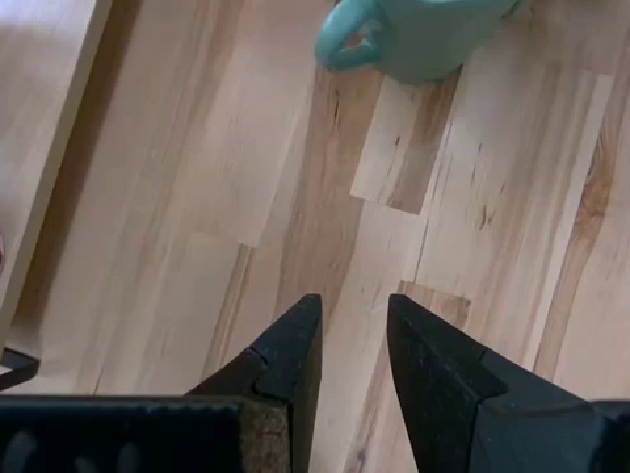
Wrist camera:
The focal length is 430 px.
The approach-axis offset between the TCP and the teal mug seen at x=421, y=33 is 0.12 m.
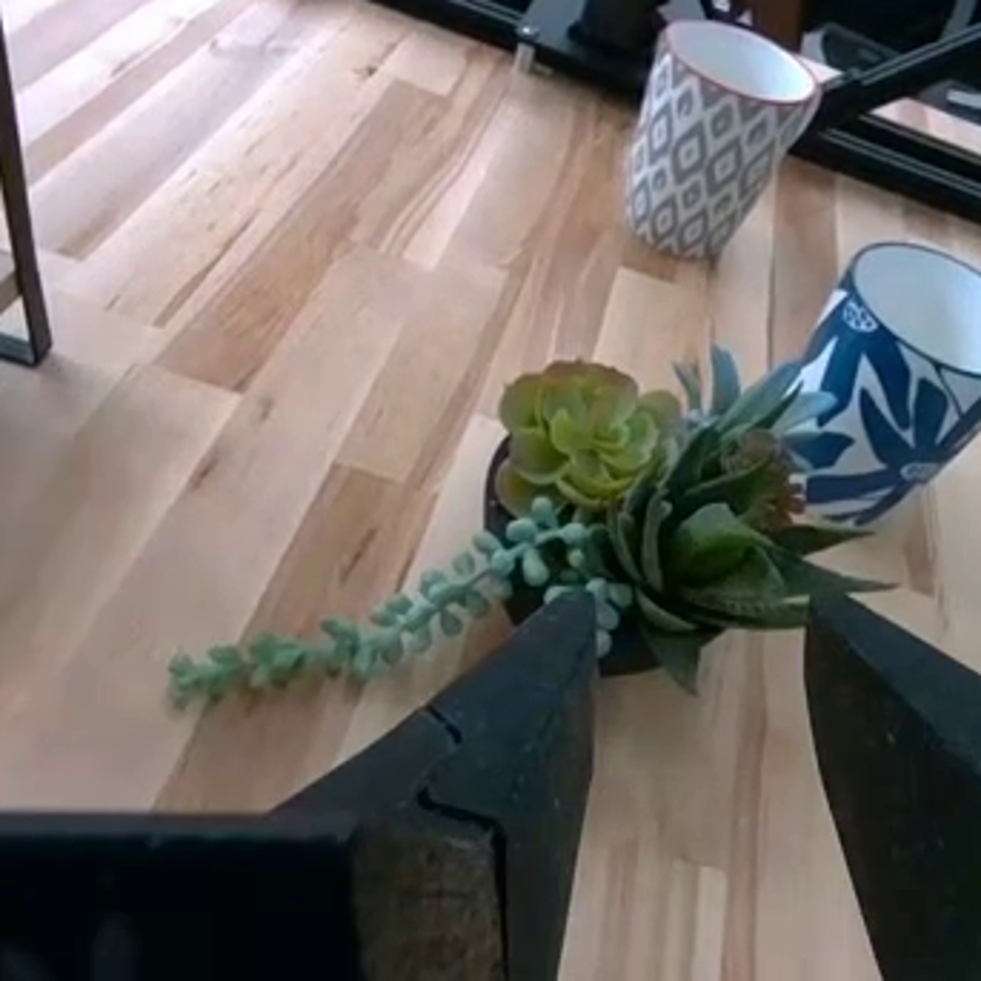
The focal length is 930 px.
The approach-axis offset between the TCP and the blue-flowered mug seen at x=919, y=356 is 0.24 m.
